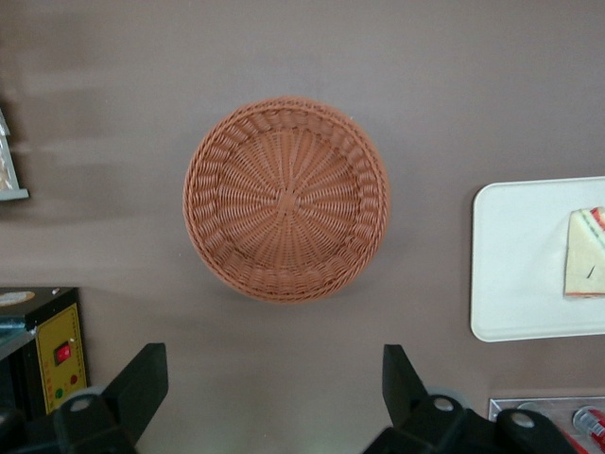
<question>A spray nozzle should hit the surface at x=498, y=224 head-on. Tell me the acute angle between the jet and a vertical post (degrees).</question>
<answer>0</answer>
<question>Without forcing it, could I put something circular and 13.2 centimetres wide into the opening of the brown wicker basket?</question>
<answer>yep</answer>
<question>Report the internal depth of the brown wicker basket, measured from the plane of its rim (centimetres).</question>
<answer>4.7</answer>
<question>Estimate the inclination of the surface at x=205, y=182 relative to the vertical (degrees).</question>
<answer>33</answer>
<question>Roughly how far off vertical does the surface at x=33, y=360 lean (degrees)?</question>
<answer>6</answer>
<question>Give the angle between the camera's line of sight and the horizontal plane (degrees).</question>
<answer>80</answer>
